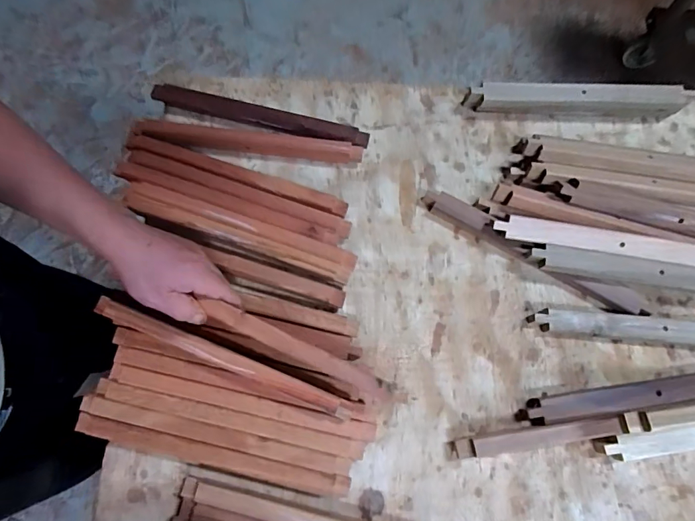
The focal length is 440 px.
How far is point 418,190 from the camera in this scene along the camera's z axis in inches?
24.48

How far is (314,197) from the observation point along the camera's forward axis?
573 mm

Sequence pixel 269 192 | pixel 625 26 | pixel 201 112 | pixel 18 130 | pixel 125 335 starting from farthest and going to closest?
pixel 625 26 > pixel 201 112 > pixel 269 192 > pixel 125 335 > pixel 18 130

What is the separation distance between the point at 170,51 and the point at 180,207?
4.180 feet

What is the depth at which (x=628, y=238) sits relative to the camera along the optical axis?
1.876 feet

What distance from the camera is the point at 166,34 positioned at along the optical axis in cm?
150.1

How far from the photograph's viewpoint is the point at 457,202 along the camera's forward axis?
59.7 cm

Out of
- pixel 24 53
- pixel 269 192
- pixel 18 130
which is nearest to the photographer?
pixel 18 130

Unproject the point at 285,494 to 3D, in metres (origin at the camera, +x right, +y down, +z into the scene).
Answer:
(-0.071, 0.264, 0.491)

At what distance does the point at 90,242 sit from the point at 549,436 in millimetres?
522

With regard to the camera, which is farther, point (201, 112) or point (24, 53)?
point (24, 53)

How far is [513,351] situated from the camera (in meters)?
0.561

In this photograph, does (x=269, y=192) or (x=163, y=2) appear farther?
(x=163, y=2)

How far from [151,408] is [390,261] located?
0.339m

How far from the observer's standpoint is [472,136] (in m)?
0.652

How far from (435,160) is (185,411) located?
46.5 centimetres

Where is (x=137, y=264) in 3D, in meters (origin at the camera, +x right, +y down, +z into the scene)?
(-0.200, 0.004, 0.407)

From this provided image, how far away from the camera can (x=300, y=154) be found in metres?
0.607

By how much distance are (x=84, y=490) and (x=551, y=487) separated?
1143mm

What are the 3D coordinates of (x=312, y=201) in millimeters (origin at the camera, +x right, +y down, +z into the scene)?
(-47, -78, 570)

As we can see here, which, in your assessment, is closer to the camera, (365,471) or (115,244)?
(115,244)

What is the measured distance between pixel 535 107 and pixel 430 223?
9.69 inches

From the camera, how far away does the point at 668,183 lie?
60.0 cm
